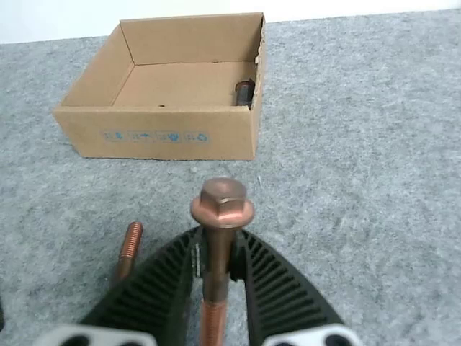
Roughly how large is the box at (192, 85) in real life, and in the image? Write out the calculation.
Real span ≈ 15.6 cm
Edge pixels: (74, 84), (262, 86)
Apparent span = √((262 − 74)² + (86 − 84)²) = 188 px
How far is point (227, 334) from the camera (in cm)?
17.6
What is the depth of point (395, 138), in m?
0.259
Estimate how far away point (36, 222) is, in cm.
24.1
